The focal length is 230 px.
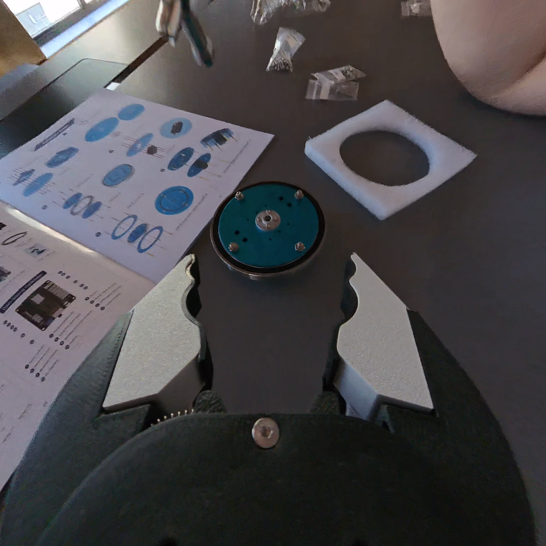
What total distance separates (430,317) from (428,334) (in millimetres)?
112

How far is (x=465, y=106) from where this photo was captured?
26.6cm

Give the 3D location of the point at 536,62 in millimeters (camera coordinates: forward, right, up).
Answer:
(215, 248, 198)

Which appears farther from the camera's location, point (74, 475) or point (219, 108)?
point (219, 108)

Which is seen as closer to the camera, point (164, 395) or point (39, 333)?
point (164, 395)

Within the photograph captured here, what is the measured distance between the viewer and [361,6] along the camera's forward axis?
0.39 meters

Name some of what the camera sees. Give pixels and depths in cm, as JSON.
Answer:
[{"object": "open instruction booklet", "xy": [133, 177], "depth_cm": 25.4}, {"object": "round blue disc", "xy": [267, 230], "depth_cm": 18.0}, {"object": "dark table", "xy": [455, 267], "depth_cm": 18.4}]

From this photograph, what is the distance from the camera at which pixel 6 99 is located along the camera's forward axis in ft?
1.13

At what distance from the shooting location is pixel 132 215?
0.23 metres

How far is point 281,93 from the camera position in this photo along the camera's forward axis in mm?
303

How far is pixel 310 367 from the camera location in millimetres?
160

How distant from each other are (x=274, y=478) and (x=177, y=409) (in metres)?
0.04

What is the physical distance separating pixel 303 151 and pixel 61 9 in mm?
4297

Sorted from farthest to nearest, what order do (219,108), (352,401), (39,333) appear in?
(219,108), (39,333), (352,401)

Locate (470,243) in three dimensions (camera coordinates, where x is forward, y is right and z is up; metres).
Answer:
(0.192, 0.166, 0.025)

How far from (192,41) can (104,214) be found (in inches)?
7.61

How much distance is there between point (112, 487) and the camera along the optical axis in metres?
0.04

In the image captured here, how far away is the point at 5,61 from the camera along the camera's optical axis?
6.007 feet
